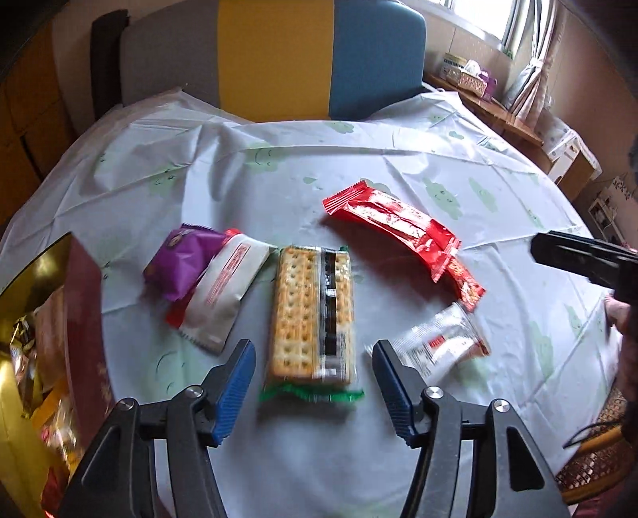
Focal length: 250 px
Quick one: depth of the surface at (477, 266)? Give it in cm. Around 20.4 cm.
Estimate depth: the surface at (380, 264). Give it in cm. Looks like 18.9 cm.
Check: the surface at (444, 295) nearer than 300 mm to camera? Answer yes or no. yes
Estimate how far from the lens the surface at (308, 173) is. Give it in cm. 23.8 cm, roughly.
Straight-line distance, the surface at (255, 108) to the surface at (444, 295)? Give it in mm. My estimate is 813 mm.
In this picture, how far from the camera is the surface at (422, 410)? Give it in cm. Roughly 6.8 cm from the viewpoint.
